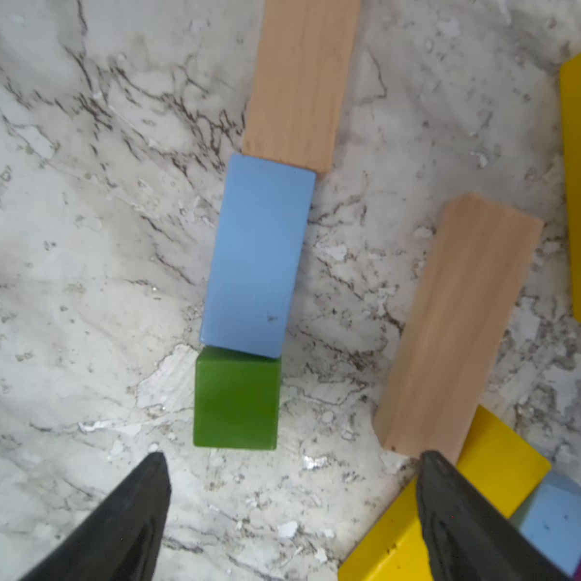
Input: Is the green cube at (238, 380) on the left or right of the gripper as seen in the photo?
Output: left
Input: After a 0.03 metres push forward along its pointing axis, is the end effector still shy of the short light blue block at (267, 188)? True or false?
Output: true
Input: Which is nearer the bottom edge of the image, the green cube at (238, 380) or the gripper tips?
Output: the gripper tips
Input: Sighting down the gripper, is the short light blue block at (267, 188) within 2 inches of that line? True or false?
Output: false
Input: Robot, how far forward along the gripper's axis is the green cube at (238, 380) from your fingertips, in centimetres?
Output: 2.5 centimetres
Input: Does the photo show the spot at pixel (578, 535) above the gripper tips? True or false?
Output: false
